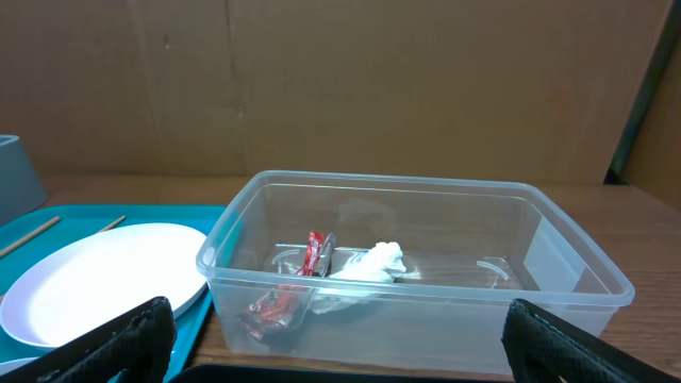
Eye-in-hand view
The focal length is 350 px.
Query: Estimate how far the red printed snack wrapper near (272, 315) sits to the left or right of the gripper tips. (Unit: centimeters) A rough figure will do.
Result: left 5 cm
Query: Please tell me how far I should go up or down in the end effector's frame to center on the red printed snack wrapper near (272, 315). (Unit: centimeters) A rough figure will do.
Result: down 13 cm
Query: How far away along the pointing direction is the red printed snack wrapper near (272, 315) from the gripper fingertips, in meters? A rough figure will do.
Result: about 0.13 m
